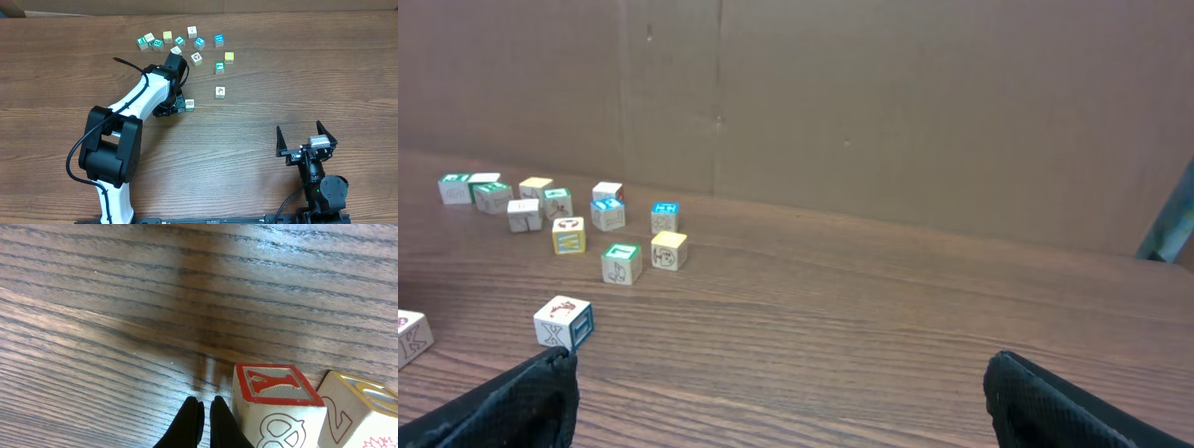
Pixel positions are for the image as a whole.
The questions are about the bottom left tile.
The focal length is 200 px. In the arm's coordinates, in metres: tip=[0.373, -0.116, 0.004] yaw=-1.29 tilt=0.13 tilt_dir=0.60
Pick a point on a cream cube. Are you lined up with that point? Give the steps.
Cream cube: at (360, 411)
Spot straight below the gripper: (199, 393)
Error right in the picture ≈ 0.061 m
Error up in the picture ≈ 0.013 m (measured parallel to the ground, though from here the point appears below the landing spot)
Picture right, in the arm's axes = (cos(yaw), sin(yaw)) = (cos(-1.29), sin(-1.29)) = (0.277, -0.961)
Picture up, in the arm's axes = (-sin(yaw), cos(yaw)) = (0.961, 0.277)
Move = error right × picture right + error up × picture up = 0.061 × (0.277, -0.961) + 0.013 × (0.961, 0.277) = (0.029, -0.055) m
New position = tip + move = (0.373, -0.116) + (0.029, -0.055) = (0.402, -0.171) m
Length of the move = √(0.029² + (-0.055)²) = 0.062 m
Lined up (within 0.02 m)? 0.062 ≥ 0.02, so no
